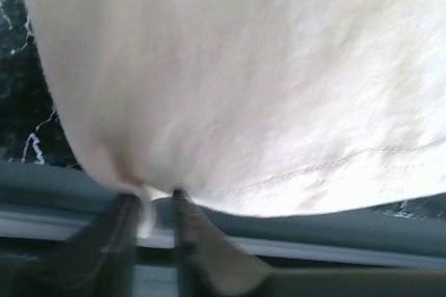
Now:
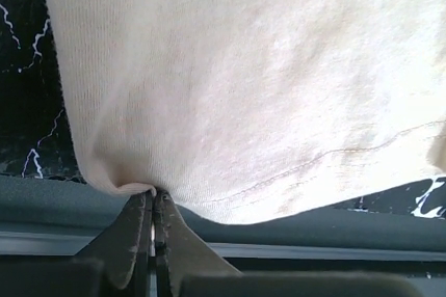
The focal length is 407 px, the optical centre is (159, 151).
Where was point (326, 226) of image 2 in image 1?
[361, 230]
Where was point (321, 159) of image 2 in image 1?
[354, 158]
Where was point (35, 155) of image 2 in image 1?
[35, 140]
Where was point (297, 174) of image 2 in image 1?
[323, 172]
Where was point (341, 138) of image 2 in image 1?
[380, 136]
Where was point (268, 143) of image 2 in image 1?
[291, 138]
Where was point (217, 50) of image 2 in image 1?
[231, 32]
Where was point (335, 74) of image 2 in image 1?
[373, 61]
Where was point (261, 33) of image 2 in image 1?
[283, 13]
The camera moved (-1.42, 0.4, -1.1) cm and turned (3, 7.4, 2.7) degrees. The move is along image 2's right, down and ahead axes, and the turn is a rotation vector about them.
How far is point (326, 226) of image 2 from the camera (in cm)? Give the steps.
Match in image 1: (361, 230)
Lens distortion: small
Without the rotation = (361, 230) rotated by (-3, -7.4, -2.7) degrees = (305, 239)
Parallax in x = 305 - 326 = -21 px
Pixels from centre = 305 - 159 = 146 px
Depth = (focal length · move right - pixels from centre · move ahead) / parallax = (407 · (-1.42) - 146 · (-1.1)) / (-21) = (-577.94 - (-160.6)) / (-21) = -417.34 / (-21) = 19.9 cm
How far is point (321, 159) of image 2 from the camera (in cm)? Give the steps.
Match in image 1: (354, 158)
Lens distortion: small
Without the rotation = (354, 158) rotated by (-3, -7.4, -2.7) degrees = (294, 171)
Parallax in x = 294 - 321 = -27 px
Pixels from centre = 294 - 159 = 135 px
Depth = (focal length · move right - pixels from centre · move ahead) / parallax = (407 · (-1.42) - 135 · (-1.1)) / (-27) = (-577.94 - (-148.5)) / (-27) = -429.44 / (-27) = 15.9 cm
